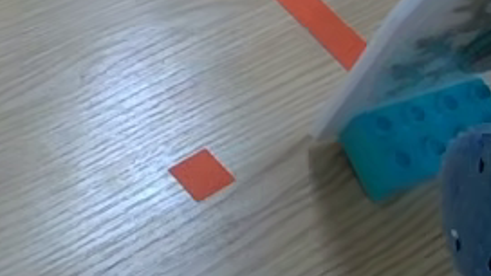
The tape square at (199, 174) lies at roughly 0.28 m from the camera.
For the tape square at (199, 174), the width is 0.02 m.
